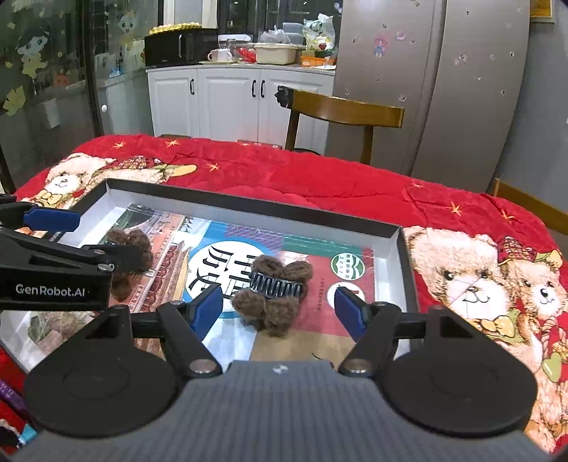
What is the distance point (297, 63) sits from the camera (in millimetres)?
1480

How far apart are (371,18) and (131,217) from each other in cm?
115.5

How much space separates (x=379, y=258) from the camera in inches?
9.02

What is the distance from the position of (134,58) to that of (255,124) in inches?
45.87

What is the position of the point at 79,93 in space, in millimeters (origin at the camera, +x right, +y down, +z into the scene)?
(-1303, -853, 1173)

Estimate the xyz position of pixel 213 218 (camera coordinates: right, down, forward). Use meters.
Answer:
(-0.066, -0.008, 0.255)

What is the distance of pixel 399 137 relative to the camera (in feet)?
3.640

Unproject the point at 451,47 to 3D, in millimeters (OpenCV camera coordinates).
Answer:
(735, -768, 766)

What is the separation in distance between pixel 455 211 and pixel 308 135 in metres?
1.365

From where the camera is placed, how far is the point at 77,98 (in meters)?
1.172

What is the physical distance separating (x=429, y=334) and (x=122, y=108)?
7.172 ft

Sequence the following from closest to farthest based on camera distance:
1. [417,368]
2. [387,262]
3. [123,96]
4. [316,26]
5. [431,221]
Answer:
[417,368] < [387,262] < [431,221] < [316,26] < [123,96]

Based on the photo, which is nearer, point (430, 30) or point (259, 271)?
point (259, 271)

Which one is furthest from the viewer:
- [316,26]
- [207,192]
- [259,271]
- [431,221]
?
[316,26]

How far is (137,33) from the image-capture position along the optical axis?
138.0cm

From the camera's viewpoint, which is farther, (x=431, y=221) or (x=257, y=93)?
(x=257, y=93)

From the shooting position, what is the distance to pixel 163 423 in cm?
3.6

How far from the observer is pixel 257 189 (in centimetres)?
32.4

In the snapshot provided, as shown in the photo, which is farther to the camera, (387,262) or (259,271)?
(387,262)

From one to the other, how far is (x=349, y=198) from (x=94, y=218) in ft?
1.008

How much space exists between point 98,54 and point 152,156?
1.625m

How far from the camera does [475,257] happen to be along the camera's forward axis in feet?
0.791

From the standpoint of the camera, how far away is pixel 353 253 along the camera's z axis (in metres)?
0.233
